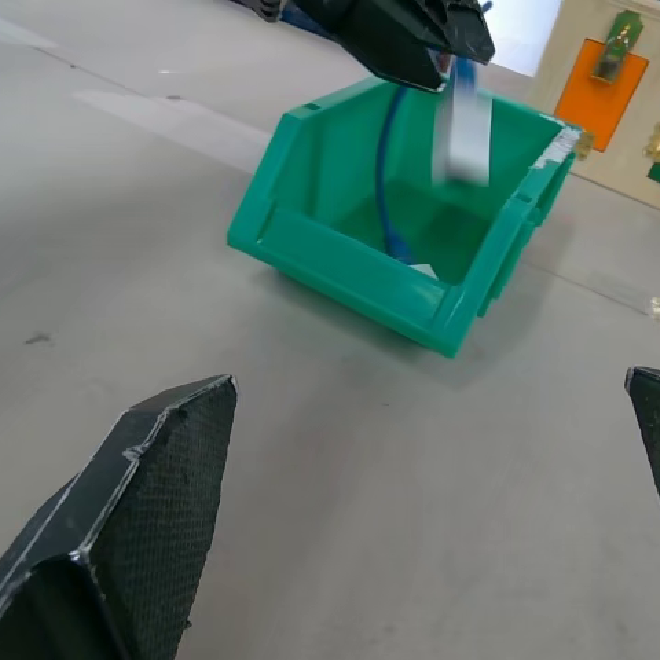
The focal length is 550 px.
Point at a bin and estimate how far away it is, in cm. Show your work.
Pixel: (347, 267)
Edges: (279, 124), (522, 248)
Apparent size = sqrt((522 - 279)^2 + (248 - 124)^2) = 273 px
Real size: about 12.5 cm
Depth = focal length * real size / apparent size = 550 * 12.5 / 273 = 25.2 cm
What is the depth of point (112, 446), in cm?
6.9
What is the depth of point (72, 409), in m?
0.205
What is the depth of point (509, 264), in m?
0.261
